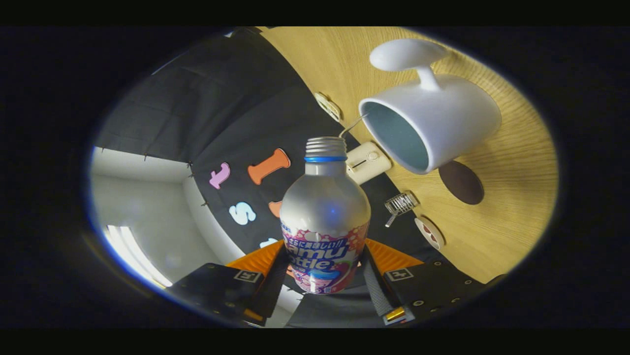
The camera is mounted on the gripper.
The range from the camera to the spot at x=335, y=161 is 0.103 m.
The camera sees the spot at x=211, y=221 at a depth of 1.180 m.
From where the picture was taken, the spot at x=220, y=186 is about 0.915 m away.
